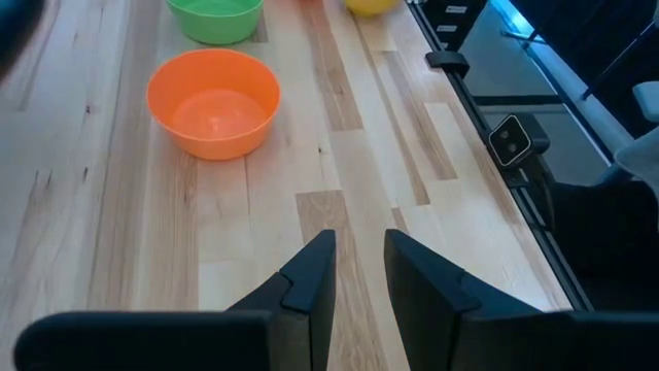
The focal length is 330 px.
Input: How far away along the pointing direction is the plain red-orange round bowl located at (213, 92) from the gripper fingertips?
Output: Approx. 27.5 centimeters.
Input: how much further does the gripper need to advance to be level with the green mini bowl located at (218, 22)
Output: Around 32.2 centimeters to go.
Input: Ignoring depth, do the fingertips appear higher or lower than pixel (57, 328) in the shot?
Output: In the shot, the fingertips appear higher than pixel (57, 328).
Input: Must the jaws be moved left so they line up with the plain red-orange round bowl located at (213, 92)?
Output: yes
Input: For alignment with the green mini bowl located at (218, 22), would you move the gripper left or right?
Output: Pretty sure it's left.
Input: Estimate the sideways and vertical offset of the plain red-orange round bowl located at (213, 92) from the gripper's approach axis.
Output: Shift 13.9 centimeters to the left and 3.1 centimeters up.
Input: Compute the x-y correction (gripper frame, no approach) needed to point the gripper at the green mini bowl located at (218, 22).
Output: To line the gripper up with the green mini bowl located at (218, 22) in its own frame, it should move 14.0 centimeters to the left and 10.5 centimeters up.
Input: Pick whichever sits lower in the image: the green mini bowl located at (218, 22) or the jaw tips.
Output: In the image, the jaw tips appear lower than the green mini bowl located at (218, 22).
